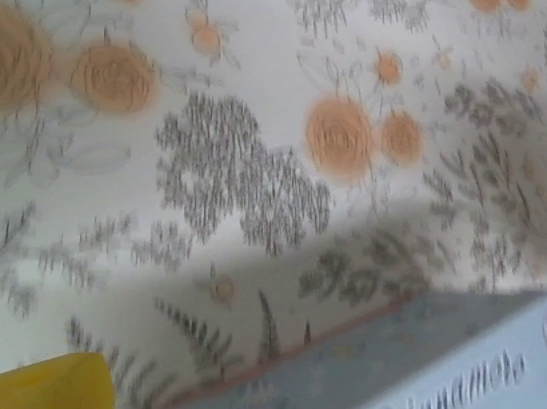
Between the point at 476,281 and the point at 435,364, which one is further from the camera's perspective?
the point at 476,281

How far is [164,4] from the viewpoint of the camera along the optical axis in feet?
0.686

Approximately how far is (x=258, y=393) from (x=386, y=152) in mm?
136

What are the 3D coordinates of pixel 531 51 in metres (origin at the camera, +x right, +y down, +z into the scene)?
(0.185, -0.110, 0.350)

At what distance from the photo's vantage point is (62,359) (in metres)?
0.092

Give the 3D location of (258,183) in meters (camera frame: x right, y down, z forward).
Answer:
(-0.006, -0.009, 0.224)

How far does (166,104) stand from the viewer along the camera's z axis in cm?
20.6

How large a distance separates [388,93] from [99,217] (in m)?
0.159

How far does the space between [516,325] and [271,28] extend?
0.163m

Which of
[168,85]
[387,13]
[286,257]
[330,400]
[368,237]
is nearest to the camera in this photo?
[330,400]

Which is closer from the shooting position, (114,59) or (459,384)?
(459,384)

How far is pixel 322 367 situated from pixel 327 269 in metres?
0.053

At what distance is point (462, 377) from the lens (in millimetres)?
169

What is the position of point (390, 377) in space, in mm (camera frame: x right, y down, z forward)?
(37, 55, 164)

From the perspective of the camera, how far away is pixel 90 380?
93mm

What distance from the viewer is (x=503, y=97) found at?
32.5 centimetres

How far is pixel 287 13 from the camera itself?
24.0 cm

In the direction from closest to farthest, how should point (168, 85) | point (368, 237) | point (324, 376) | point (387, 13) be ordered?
point (324, 376) → point (168, 85) → point (368, 237) → point (387, 13)

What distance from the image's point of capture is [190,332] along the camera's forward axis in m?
0.202

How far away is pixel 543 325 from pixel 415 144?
0.118m

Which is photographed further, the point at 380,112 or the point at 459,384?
the point at 380,112

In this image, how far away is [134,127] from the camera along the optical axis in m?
0.199

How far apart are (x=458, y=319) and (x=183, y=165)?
0.125 m
